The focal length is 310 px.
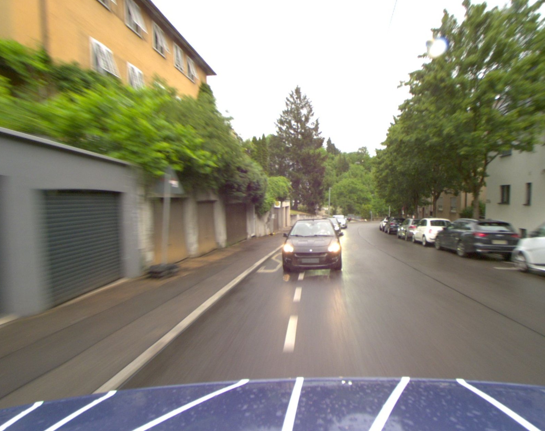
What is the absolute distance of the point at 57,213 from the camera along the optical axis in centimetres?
578

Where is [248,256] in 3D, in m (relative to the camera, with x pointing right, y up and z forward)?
(-0.94, -1.69, 13.05)

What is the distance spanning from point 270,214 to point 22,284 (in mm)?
19681

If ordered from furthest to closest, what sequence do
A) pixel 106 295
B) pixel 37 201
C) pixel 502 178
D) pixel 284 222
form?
pixel 284 222
pixel 502 178
pixel 106 295
pixel 37 201

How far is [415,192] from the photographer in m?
28.7

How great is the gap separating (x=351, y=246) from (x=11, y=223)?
13.9 metres

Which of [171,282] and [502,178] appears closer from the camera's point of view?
[171,282]

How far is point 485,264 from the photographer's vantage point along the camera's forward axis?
9980 mm

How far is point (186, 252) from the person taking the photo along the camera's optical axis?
10.9 m

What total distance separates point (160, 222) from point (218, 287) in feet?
10.1

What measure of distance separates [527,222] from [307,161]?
35.7m

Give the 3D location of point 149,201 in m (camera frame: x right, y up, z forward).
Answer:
(-2.96, 0.34, 8.00)

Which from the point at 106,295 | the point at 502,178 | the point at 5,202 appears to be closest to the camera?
the point at 5,202

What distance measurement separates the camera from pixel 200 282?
8.12m

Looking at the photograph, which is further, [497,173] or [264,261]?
[497,173]

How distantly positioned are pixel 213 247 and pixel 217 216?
1380mm

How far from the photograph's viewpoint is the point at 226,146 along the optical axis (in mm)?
11518

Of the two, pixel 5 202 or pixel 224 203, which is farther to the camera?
pixel 224 203

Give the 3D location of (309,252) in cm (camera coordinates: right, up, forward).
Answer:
(97, -96, 795)

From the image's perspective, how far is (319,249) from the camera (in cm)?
864

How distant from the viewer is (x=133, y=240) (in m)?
7.78

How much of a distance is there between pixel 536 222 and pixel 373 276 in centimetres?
1361

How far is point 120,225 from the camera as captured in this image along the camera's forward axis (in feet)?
24.3
